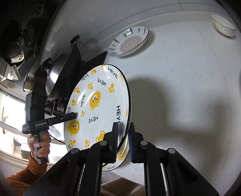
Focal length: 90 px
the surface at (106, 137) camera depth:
3.9 inches
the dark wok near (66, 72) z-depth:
11.9 inches
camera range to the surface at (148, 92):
8.9 inches
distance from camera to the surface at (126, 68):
11.9 inches
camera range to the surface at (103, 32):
15.0 inches
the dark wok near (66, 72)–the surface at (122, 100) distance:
11.3 inches
